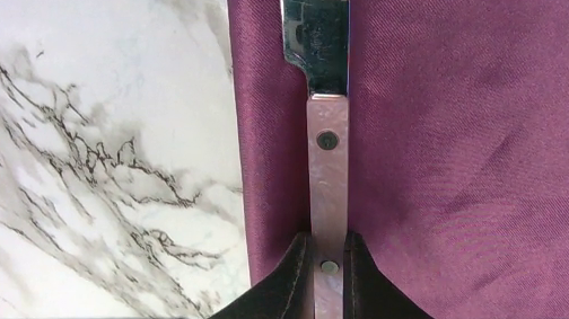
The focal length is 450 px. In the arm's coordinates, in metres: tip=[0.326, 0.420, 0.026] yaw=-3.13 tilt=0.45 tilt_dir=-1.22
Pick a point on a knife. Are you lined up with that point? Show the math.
Knife: pixel (326, 182)
Where the gripper would land: (334, 234)
Offset right in the picture ~ 0.000 m
Offset up in the picture ~ 0.025 m
Picture right, in the arm's axes = (cos(yaw), sin(yaw)) = (cos(-3.13), sin(-3.13)) = (-1.000, -0.012)
Picture up, in the arm's axes = (-sin(yaw), cos(yaw)) = (0.012, -1.000)
Move = offset right * picture right + offset up * picture up = 0.000 * (-1.000, -0.012) + 0.025 * (0.012, -1.000) = (0.000, -0.025) m
Goal = tip + move = (0.326, 0.420) + (0.000, -0.025) = (0.326, 0.395) m
Length of the move = sqrt(0.000**2 + (-0.025)**2) = 0.025 m
Lined up (within 0.02 m)? 0.025 >= 0.02, so no
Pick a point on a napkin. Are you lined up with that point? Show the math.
Napkin: pixel (495, 136)
Where the gripper would land: (334, 234)
Offset right in the picture ~ 0.048 m
Offset up in the picture ~ 0.038 m
Picture right, in the arm's axes = (cos(yaw), sin(yaw)) = (cos(-3.13), sin(-3.13)) = (-1.000, -0.012)
Picture up, in the arm's axes = (-sin(yaw), cos(yaw)) = (0.012, -1.000)
Move = offset right * picture right + offset up * picture up = 0.048 * (-1.000, -0.012) + 0.038 * (0.012, -1.000) = (-0.048, -0.039) m
Goal = tip + move = (0.326, 0.420) + (-0.048, -0.039) = (0.278, 0.381) m
Length of the move = sqrt((-0.048)**2 + (-0.039)**2) = 0.062 m
Lined up (within 0.02 m)? 0.062 >= 0.02, so no
